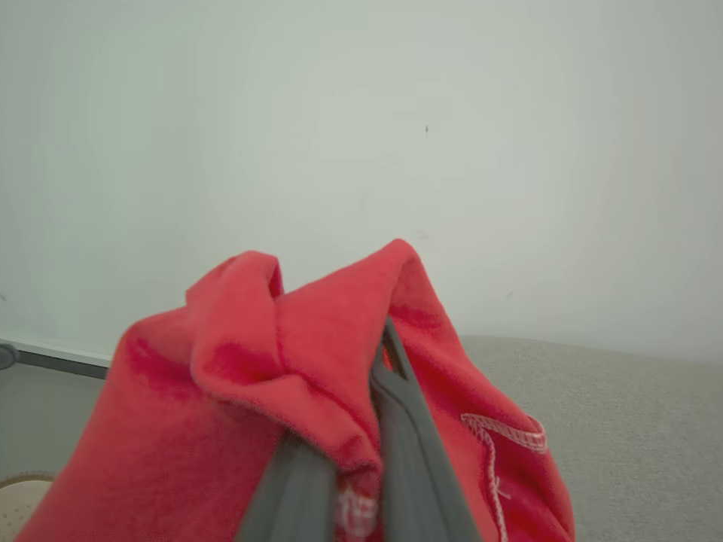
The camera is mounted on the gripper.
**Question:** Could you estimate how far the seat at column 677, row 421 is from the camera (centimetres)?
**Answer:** About 33.3 centimetres

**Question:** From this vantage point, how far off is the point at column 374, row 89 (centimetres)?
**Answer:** About 54.8 centimetres

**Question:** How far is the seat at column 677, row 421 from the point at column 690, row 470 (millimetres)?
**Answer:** About 65 millimetres

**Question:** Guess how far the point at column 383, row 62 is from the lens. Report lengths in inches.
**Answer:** About 21.0 inches

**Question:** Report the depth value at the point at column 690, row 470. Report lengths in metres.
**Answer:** About 0.280 metres

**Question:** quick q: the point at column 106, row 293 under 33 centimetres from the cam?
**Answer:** No

